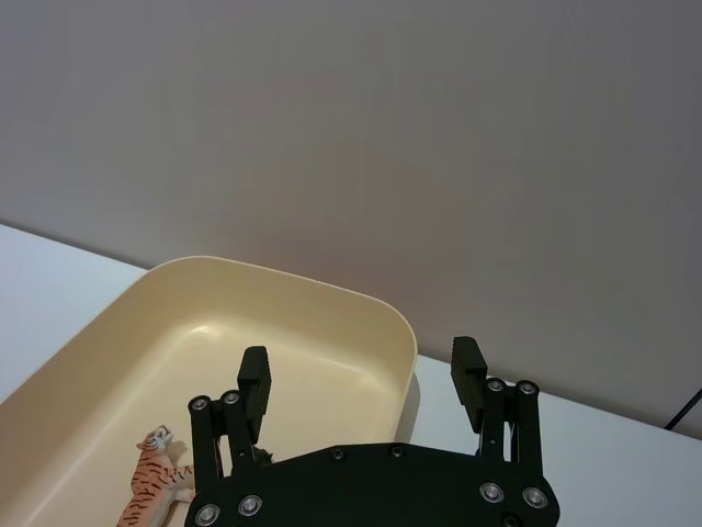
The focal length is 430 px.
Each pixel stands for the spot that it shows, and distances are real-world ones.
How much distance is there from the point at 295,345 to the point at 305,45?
0.25 m

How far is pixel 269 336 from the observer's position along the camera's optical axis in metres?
0.41

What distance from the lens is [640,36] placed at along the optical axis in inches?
7.53

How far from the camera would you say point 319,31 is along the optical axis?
246mm

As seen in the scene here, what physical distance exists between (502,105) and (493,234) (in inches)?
3.46

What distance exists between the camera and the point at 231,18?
0.861 feet

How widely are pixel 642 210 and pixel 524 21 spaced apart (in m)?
0.12

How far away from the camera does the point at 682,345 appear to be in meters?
0.29

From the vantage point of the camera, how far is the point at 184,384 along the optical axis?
37.9cm

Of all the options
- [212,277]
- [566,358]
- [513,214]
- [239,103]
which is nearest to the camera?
[513,214]

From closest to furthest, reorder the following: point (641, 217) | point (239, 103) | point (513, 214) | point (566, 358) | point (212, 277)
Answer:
point (641, 217), point (513, 214), point (239, 103), point (566, 358), point (212, 277)

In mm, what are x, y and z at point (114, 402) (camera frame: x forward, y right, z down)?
(360, -198, 116)

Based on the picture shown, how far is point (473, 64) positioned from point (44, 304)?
481mm

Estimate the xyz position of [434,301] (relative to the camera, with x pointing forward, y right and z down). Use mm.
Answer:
(356, 70, 31)

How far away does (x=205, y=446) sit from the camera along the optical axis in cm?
13.1

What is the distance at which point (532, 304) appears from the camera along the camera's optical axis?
31.7 cm

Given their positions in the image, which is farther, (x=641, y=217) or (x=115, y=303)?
(x=115, y=303)

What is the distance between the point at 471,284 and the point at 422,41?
0.17 metres

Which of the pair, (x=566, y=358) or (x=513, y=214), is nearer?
(x=513, y=214)

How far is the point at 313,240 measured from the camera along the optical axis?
36.5cm

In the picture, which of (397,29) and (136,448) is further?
(136,448)

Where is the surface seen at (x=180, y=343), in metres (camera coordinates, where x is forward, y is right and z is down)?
(0.410, -0.161, 0.075)

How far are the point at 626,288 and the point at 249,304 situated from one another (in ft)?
0.99
